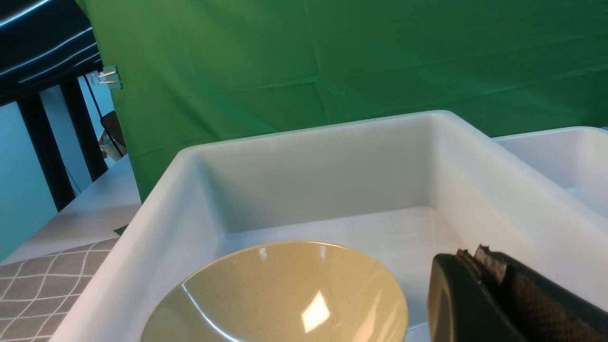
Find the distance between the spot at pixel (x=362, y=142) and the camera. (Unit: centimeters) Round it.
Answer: The estimated depth of the spot at pixel (x=362, y=142) from the camera is 65cm.
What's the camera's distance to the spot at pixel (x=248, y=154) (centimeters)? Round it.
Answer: In this image, the depth of the spot at pixel (x=248, y=154) is roughly 66cm.
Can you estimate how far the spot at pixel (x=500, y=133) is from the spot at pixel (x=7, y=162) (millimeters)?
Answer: A straight line from the spot at pixel (x=7, y=162) to the spot at pixel (x=500, y=133) would be 1121mm long.
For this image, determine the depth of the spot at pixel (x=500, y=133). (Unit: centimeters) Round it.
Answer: Relative to the camera, the spot at pixel (x=500, y=133) sits at a depth of 68cm.
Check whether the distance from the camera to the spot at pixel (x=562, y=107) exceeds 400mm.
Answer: yes
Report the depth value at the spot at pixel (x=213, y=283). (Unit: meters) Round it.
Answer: The estimated depth of the spot at pixel (x=213, y=283) from the camera is 0.44m.
